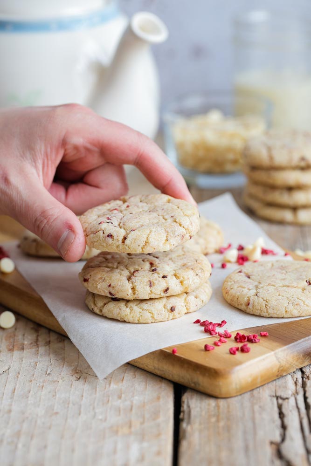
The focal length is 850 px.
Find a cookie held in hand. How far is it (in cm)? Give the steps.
Position in the image: (140, 224)
Endpoints: (83, 229), (199, 219)
Size in the image = √((199 - 83)² + (229 - 219)²) = 116 px
Actual size ≈ 6.6 cm
Distance = focal length × actual size / size in the image = 850 × 6.6 / 116 = 48.4 cm
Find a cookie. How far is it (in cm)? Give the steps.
Position in the image: (145, 274)
Endpoints: (79, 277), (210, 270)
Size in the image = √((210 - 79)² + (277 - 270)²) = 131 px
Actual size ≈ 7.6 cm
Distance = focal length × actual size / size in the image = 850 × 7.6 / 131 = 49.3 cm
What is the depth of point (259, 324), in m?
0.482
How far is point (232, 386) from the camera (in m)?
0.442
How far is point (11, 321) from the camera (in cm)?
52.1
